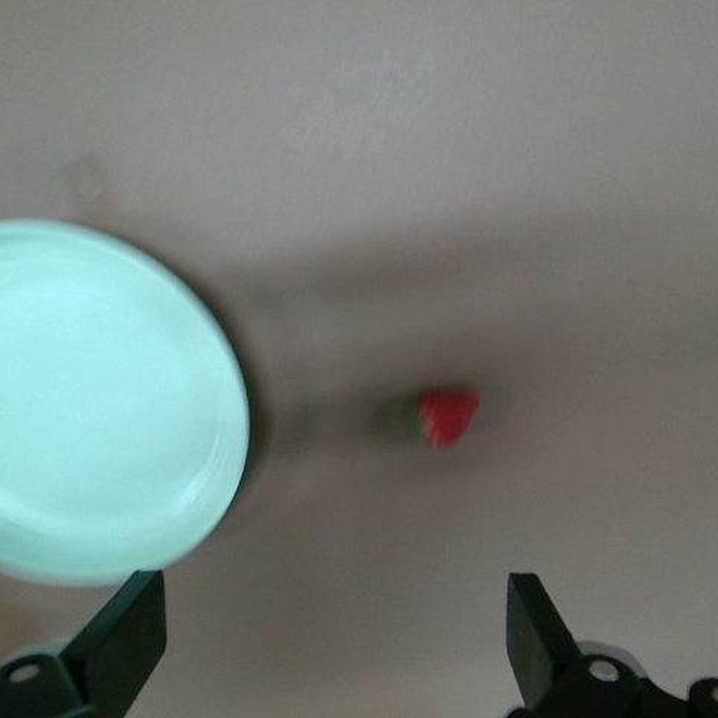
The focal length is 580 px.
> In the direction the fingers point, how far is the pale mint-green plate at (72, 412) ahead of the jaws?
[A] 15.6 centimeters
[B] 10.2 centimeters
[A]
> In the direction the fingers point, how far is the red strawberry ahead of the jaws?
[A] 104.4 centimeters
[B] 15.2 centimeters
[C] 28.9 centimeters
[D] 54.9 centimeters
[B]
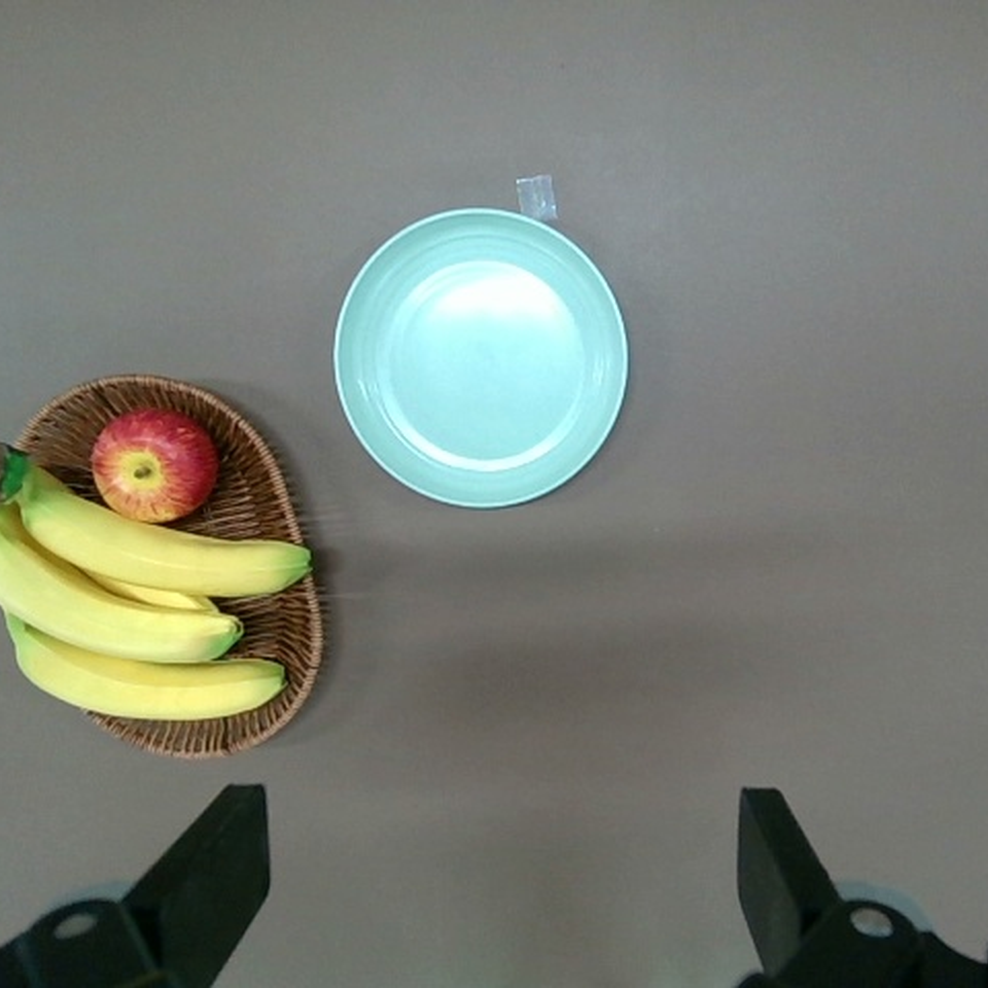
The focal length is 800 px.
> In the direction the fingers point, how far is the mint-green plate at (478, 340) ahead of the jaws?
[A] 86.3 centimeters
[B] 39.8 centimeters
[B]
> In the direction the fingers point, how far is the red apple ahead of the jaws?
[A] 11.2 centimeters
[B] 19.8 centimeters
[C] 35.0 centimeters
[C]
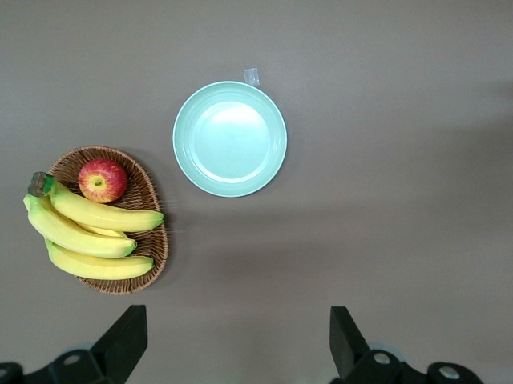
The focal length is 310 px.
> In the direction the fingers point, how far is the red apple ahead of the jaws?
[A] 7.4 centimeters
[B] 20.8 centimeters
[C] 35.0 centimeters
[D] 12.4 centimeters
[C]
> In the direction the fingers point, how far is the mint-green plate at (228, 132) ahead of the jaws?
[A] 39.8 centimeters
[B] 99.2 centimeters
[C] 25.2 centimeters
[D] 62.8 centimeters
[A]
